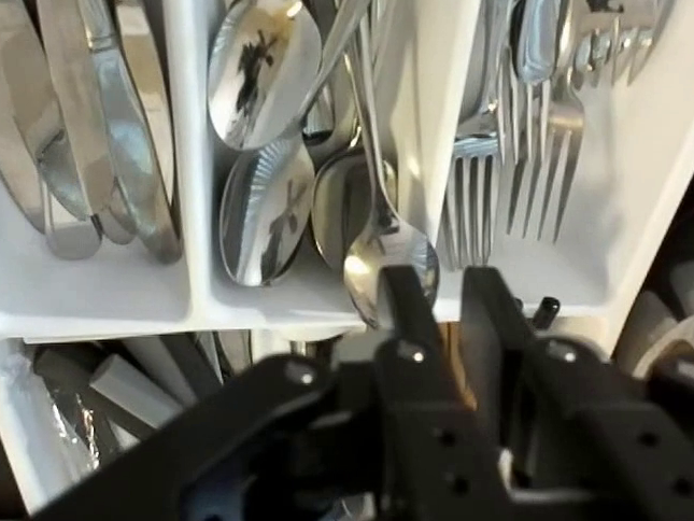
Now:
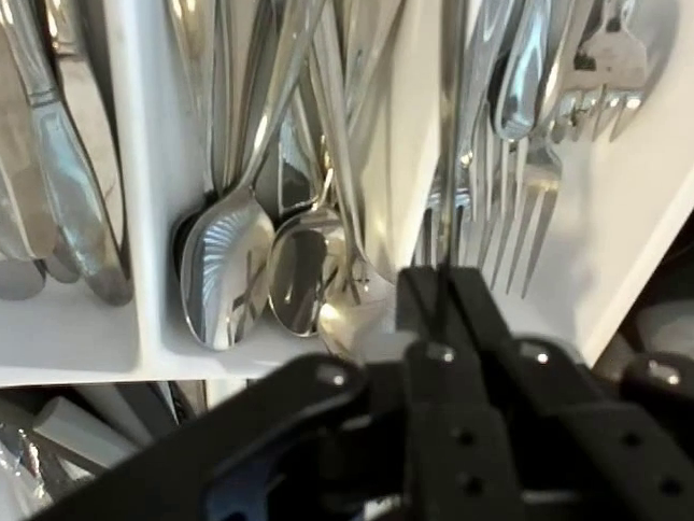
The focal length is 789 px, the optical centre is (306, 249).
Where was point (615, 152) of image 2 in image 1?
[633, 95]
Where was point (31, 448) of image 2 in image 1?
[85, 414]
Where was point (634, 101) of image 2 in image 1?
[646, 42]
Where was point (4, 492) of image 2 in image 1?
[58, 461]
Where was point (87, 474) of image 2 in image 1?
[139, 442]
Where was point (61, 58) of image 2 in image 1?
[119, 4]
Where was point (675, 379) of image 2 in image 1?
on the gripper
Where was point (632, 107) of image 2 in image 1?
[645, 47]
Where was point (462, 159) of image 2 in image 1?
[489, 105]
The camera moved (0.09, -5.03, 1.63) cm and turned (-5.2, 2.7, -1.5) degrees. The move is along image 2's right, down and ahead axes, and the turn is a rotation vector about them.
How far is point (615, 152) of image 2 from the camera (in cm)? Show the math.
Same point in image 1: (633, 95)
Lens distortion: small
Corrected for the turn = (633, 95) rotated by (5.2, -2.7, 1.5) degrees = (602, 31)
Disparity in y = 31 − 152 = -121 px
Pixels from centre = 31 − 249 = -218 px
Depth = (focal length × move down − pixels from centre × move ahead) ÷ disparity = (789 × (-5.03) − (-218) × 1.63) ÷ (-121) = (-3968.67 − (-355.34)) ÷ (-121) = -3613.33 ÷ (-121) = 29.9 cm
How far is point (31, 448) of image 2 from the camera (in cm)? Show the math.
Same point in image 1: (85, 414)
Lens distortion: small
Corrected for the turn = (85, 414) rotated by (5.2, -2.7, 1.5) degrees = (45, 336)
Disparity in y = 336 − 448 = -112 px
Pixels from centre = 336 − 249 = 87 px
Depth = (focal length × move down − pixels from centre × move ahead) ÷ disparity = (789 × (-5.03) − 87 × 1.63) ÷ (-112) = (-3968.67 − 141.81) ÷ (-112) = -4110.48 ÷ (-112) = 36.7 cm
